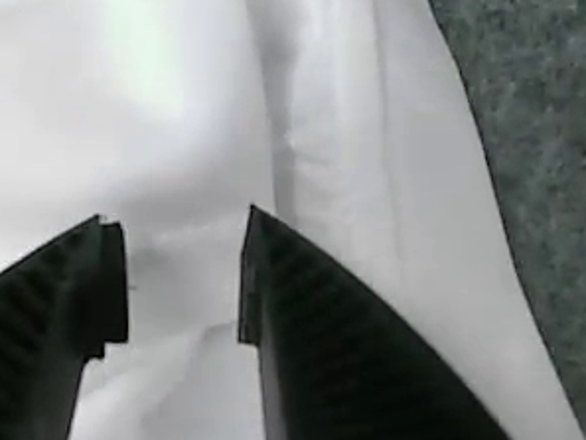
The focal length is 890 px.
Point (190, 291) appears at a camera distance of 14.3cm.
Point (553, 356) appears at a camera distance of 16.6cm.
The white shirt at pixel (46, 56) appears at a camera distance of 13.2cm.
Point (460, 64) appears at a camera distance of 15.6cm.
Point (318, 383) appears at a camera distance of 10.3cm.
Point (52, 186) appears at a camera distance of 13.6cm.
